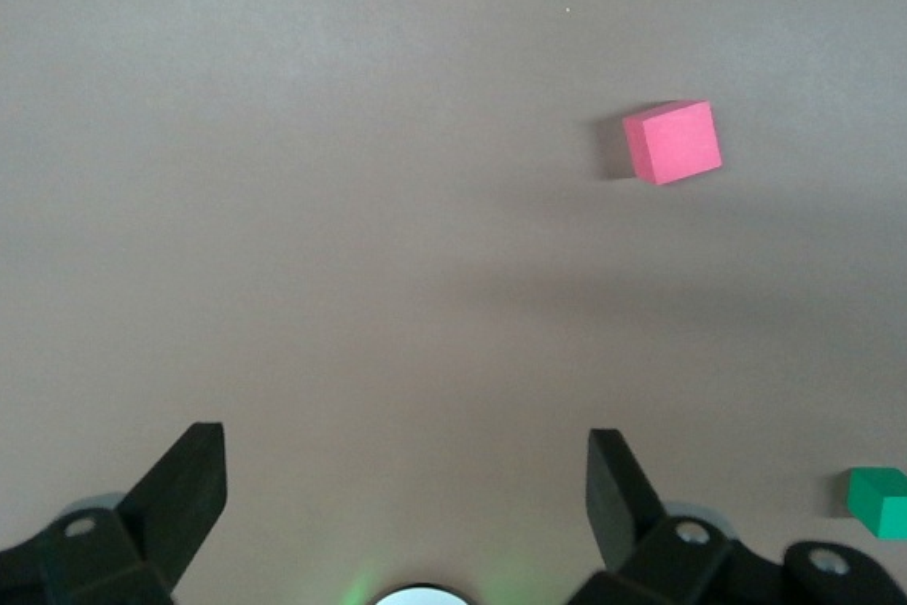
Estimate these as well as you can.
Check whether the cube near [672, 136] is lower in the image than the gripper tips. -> No.
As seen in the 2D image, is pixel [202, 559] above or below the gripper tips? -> In the 2D image, pixel [202, 559] is below the gripper tips.
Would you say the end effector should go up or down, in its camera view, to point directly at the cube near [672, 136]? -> Needs to go up.
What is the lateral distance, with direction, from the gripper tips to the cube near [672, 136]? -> I'd say 20.5 cm right.
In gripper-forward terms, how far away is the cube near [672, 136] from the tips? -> Still 37.9 cm.
